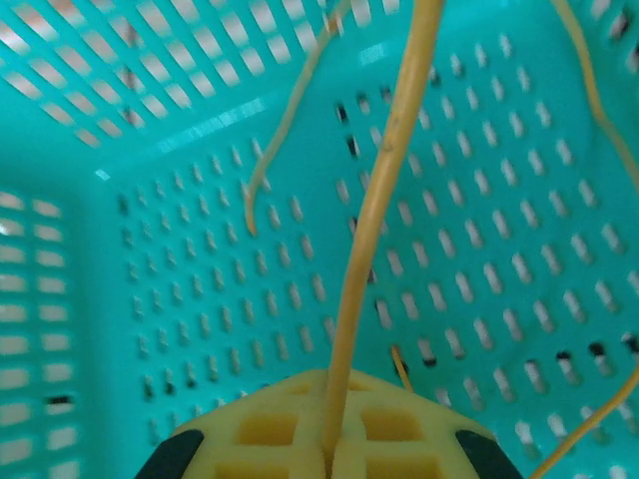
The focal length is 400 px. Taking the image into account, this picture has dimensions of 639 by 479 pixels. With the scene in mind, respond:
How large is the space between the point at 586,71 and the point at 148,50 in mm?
147

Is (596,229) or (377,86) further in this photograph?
(377,86)

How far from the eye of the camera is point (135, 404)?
14.4 cm

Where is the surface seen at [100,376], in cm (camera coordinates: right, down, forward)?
(-8.2, 5.0, 14.7)

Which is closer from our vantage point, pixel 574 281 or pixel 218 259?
pixel 574 281

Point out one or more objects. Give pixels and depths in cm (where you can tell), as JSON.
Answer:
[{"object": "yellow cable", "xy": [384, 200]}, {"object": "teal basket", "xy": [151, 250], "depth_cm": 15.9}]

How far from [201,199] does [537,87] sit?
13.0 centimetres

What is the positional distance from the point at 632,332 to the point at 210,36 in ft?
0.53

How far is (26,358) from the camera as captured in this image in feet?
0.43

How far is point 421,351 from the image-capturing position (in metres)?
0.12

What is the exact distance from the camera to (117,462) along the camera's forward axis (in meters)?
0.14

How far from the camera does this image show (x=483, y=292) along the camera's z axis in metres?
0.12

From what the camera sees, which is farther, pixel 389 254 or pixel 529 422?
pixel 389 254

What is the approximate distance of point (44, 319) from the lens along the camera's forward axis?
139 mm

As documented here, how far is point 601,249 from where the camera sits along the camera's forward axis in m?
0.12

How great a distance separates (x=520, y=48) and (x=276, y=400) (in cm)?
14.3

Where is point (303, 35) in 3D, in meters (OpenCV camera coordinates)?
(-0.006, -0.075, 0.141)

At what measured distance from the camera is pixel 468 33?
5.73 inches
